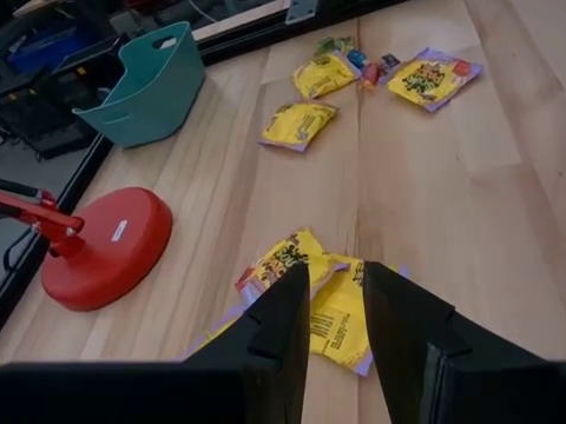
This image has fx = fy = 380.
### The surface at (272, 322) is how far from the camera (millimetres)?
Maybe 70 millimetres.

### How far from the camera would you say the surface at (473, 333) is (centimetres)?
About 6.3 centimetres from the camera.

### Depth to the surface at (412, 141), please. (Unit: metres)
Approximately 0.356 metres.

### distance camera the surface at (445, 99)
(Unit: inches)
It's roughly 14.5 inches from the lens.

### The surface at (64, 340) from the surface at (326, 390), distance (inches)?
10.5 inches or so.

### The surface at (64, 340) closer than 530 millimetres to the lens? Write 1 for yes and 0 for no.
1

